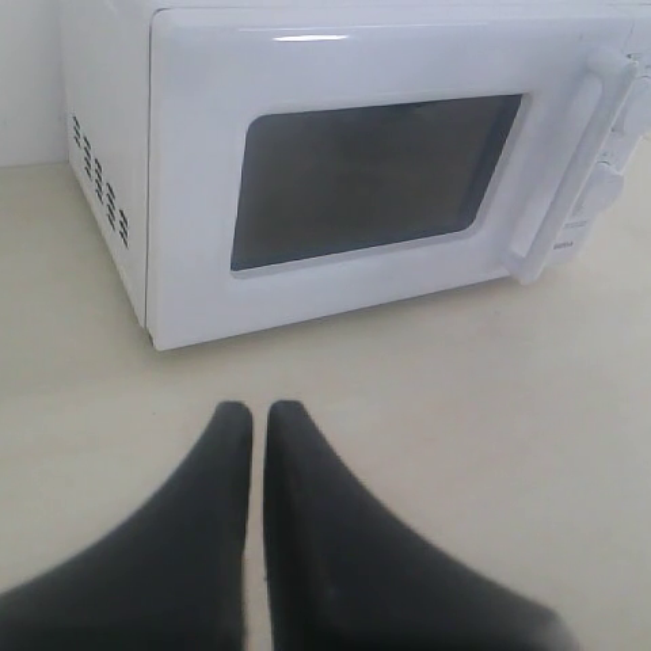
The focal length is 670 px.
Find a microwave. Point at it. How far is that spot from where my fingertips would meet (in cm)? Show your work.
Where the fingertips would meet: at (277, 473), depth ~ 12.0 cm
Microwave: at (204, 204), depth ~ 42.5 cm
Forward = object depth - fingertip depth = 42.5 - 12.0 = 30.5 cm
Right of the fingertips ~ -4.3 cm
Down from the fingertips ~ -9.0 cm
Distance = sqrt(forward**2 + right**2 + down**2) = sqrt(30.5**2 + (-4.3)**2 + (-9.0)**2) = 32.1 cm
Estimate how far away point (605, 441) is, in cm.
50.0
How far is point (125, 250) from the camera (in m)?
0.509
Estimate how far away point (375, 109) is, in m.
0.426
